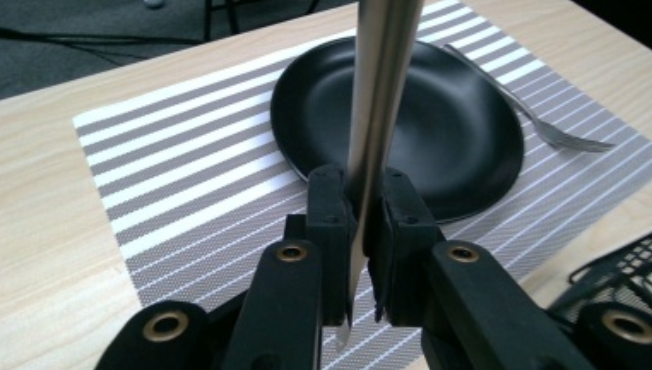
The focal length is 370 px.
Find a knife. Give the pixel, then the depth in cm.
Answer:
(382, 93), 6.7 cm

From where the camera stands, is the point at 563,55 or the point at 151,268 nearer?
the point at 151,268

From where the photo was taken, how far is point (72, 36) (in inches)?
51.76

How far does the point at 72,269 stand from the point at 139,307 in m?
0.06

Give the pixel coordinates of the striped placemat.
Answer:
(185, 170)

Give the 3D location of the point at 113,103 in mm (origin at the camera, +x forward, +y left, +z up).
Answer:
(325, 189, 72)

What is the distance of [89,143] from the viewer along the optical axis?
0.984ft

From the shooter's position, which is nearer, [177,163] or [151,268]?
[151,268]

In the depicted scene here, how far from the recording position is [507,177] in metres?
0.28

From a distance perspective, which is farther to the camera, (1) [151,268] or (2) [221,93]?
(2) [221,93]

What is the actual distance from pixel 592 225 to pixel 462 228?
109mm

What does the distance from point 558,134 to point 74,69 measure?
1.44 m

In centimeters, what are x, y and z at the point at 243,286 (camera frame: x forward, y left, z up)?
(24.6, 5.4, -6.7)

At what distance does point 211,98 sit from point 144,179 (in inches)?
3.87

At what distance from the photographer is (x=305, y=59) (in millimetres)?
338

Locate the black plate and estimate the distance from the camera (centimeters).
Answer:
(440,134), 32.3 centimeters

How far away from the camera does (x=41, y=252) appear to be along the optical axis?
24.7 centimetres

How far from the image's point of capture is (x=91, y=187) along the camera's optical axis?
0.912 feet

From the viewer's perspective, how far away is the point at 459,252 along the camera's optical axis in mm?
73

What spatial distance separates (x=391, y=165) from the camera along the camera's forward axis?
302 millimetres
